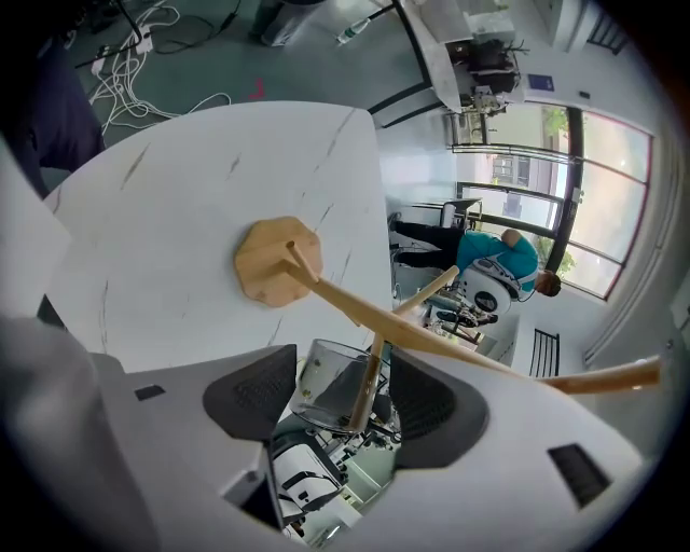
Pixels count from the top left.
Could you figure out which of point [259, 210] and point [478, 163] is farther away?
Answer: point [478, 163]
Point [387, 319] — depth in cm? Round it. Just the number.
Answer: 13
Could you estimate how far point [245, 218] is from the camera in cm? Round it. Just the number.
Answer: 22
Point [256, 309] is how far from the camera in cm? Round it. Just the number.
Answer: 28
What's the depth to point [215, 258] in cm? Round it. Just the number.
Answer: 21
Estimate the distance between the camera and point [392, 132]. Use cm. Round it. Just the number.
Answer: 141
Length of the straight line joining point [259, 210] and point [392, 132] in cm? Round it. Just the number.
Answer: 197
